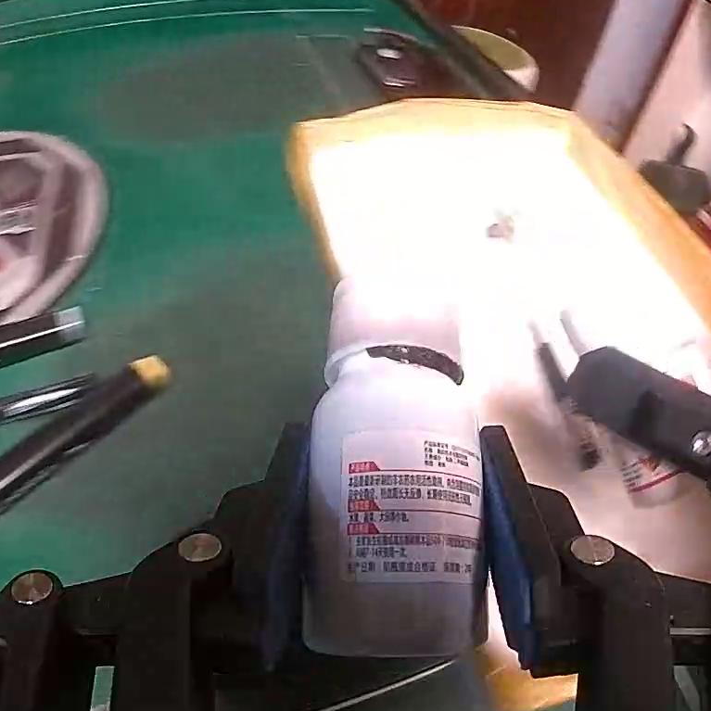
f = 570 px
> The white pill bottle — how wide is it in reality?
The width of the white pill bottle is 3.1 centimetres.
> Camera distance of the white pill bottle?
The camera depth at the white pill bottle is 8.5 centimetres.
